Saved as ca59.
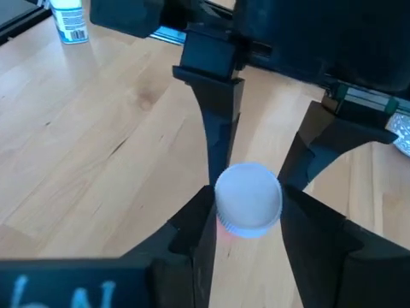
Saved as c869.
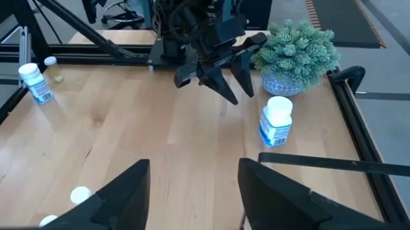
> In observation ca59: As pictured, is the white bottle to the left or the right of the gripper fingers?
Left.
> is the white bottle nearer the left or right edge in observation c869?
Right.
